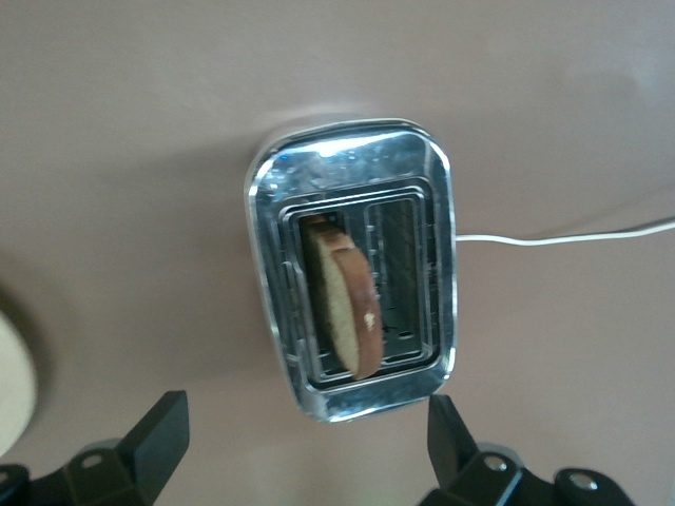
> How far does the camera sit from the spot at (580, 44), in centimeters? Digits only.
46.8
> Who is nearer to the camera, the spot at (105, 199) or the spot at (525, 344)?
spot at (105, 199)
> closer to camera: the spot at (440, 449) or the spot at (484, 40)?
spot at (440, 449)
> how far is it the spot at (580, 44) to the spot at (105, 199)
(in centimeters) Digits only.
56.2
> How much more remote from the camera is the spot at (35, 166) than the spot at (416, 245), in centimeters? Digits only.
8.7
